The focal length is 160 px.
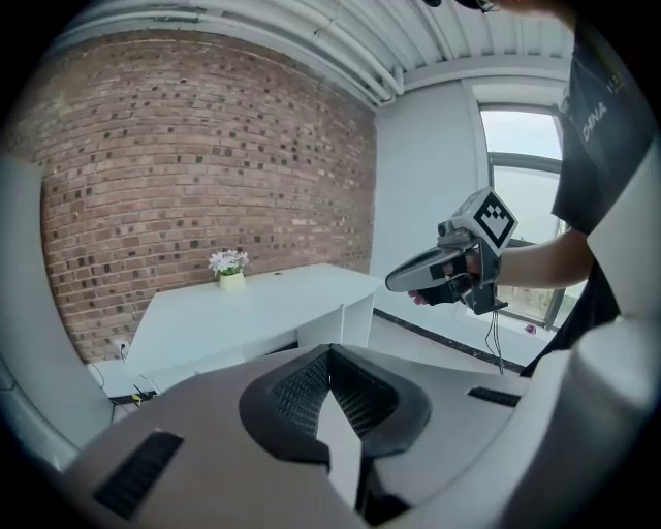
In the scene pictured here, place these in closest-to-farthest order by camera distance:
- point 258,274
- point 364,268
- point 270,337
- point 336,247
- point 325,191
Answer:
point 270,337 → point 258,274 → point 325,191 → point 336,247 → point 364,268

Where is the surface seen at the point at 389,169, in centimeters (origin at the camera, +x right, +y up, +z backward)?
(68.4, 109.7, -155.1)

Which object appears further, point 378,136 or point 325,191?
point 378,136

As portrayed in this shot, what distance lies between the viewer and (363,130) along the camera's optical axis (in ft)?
4.521

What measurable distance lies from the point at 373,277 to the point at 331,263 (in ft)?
1.654

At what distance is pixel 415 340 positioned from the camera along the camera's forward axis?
1448 millimetres

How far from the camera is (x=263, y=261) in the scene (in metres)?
1.029

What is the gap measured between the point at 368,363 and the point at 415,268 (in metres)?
0.152

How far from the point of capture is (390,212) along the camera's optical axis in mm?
1648

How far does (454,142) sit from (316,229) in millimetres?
1602

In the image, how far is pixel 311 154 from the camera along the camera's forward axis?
1.072 metres

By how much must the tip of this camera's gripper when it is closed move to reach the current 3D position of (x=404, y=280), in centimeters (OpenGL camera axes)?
(9.2, 3.4, -8.7)

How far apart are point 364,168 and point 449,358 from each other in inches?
83.28

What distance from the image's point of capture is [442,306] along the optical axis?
1343mm

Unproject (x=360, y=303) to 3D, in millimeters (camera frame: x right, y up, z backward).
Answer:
(221, -263, -1078)

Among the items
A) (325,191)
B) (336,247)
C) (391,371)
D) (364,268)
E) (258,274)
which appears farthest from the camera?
(364,268)

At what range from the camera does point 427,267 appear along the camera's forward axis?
17.8cm

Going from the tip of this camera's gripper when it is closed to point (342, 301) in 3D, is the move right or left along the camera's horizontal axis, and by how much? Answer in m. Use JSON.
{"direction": "right", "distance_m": 0.049}

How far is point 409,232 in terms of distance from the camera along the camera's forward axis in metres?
1.543

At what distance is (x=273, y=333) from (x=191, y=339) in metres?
0.262

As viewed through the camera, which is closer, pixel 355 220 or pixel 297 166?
pixel 297 166

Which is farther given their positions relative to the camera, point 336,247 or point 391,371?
point 336,247

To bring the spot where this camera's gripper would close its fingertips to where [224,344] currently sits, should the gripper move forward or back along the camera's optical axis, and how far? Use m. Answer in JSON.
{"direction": "forward", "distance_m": 0.263}

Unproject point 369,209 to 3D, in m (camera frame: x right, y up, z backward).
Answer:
(0.451, 0.652, -1.698)

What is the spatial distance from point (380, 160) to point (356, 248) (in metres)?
1.103

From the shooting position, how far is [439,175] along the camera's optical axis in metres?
1.213

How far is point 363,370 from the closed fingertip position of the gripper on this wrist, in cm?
3.6
